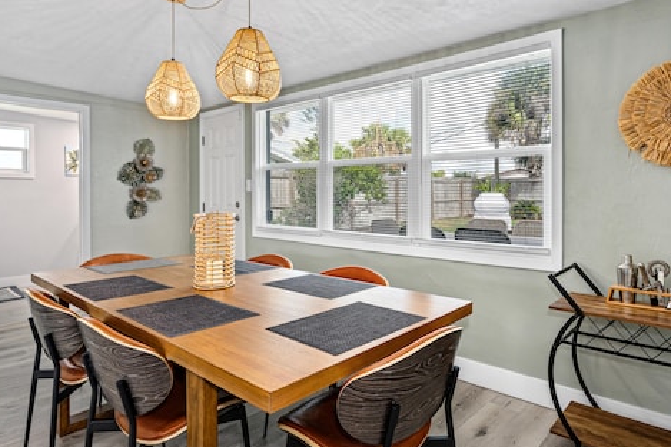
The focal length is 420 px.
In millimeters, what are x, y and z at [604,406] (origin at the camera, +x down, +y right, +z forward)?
(997, 1478, 2333)

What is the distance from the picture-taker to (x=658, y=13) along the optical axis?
203cm

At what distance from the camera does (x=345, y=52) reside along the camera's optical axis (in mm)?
3051

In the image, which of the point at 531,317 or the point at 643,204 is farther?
the point at 531,317

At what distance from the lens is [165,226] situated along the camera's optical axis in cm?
516

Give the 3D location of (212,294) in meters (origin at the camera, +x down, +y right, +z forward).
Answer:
(0.32, -0.56, 1.98)

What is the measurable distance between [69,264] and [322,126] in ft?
14.7

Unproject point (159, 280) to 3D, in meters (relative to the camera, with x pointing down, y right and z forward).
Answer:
(0.30, -0.93, 2.29)

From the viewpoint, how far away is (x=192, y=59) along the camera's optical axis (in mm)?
3284

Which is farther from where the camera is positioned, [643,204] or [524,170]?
[524,170]

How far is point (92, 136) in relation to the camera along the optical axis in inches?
176

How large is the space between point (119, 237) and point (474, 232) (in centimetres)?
386

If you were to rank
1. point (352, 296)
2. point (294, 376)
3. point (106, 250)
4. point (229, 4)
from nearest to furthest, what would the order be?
point (294, 376) → point (352, 296) → point (229, 4) → point (106, 250)

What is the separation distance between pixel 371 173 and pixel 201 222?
182cm

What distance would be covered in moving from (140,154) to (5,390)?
109 inches

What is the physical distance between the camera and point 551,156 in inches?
96.8

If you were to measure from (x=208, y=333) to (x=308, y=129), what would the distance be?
9.33 feet

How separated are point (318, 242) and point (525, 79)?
2.16 metres

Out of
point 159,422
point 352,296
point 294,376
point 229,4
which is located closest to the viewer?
point 294,376

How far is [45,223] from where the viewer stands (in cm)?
581

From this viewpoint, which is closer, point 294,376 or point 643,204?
point 294,376

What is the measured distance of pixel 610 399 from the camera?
2.32 metres

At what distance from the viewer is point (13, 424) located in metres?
2.42
